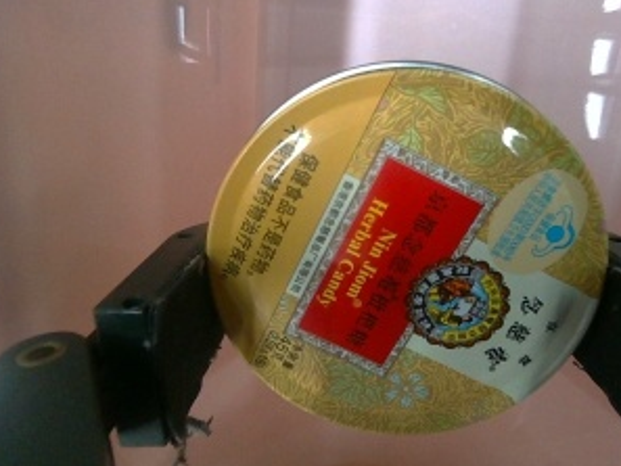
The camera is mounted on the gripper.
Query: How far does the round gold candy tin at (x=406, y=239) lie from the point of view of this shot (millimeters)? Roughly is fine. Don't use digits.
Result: Seventy-five millimetres
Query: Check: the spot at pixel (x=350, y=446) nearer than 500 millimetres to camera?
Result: Yes
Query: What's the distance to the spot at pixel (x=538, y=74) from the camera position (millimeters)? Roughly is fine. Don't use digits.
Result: One hundred sixty-two millimetres
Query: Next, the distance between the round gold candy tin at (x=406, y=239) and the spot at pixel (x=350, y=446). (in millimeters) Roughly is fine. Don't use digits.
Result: One hundred eighty-four millimetres
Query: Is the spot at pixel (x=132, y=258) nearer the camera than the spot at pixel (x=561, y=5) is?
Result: No
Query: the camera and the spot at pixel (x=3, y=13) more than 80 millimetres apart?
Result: Yes
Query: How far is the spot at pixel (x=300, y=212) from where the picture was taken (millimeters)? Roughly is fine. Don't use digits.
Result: Seventy-seven millimetres
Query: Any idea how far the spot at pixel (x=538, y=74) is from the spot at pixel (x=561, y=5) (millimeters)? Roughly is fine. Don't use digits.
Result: Twenty-four millimetres
